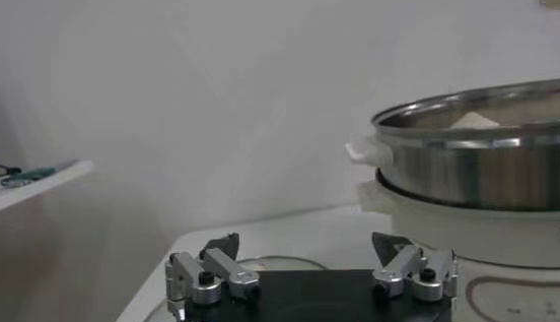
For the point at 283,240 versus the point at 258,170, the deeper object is the point at 258,170.
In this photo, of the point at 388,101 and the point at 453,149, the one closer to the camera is the point at 453,149.
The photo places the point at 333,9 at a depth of 0.641 m.
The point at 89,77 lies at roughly 0.707 m from the camera.
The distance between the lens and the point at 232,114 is 0.703 m.
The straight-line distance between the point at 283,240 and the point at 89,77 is 0.526 m.
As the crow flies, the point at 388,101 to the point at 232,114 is 0.322 m.
